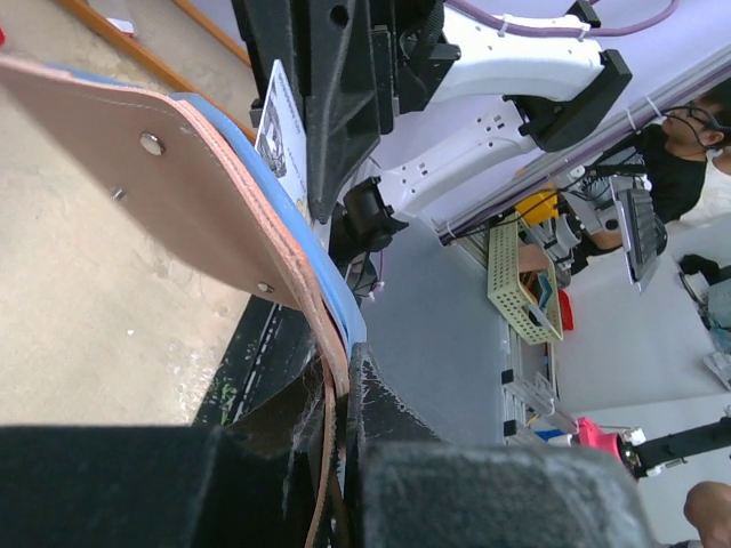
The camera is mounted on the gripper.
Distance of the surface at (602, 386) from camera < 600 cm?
Yes.
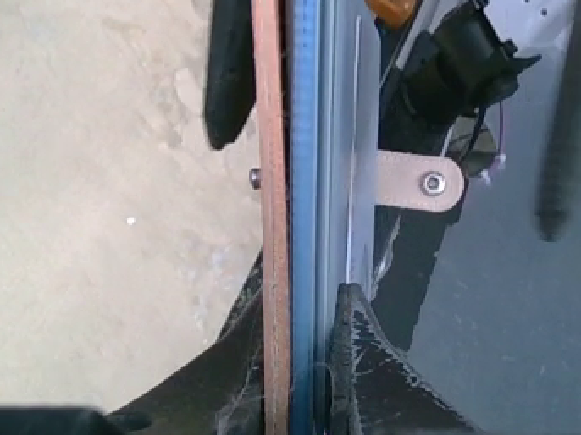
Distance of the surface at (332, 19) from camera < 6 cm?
No.
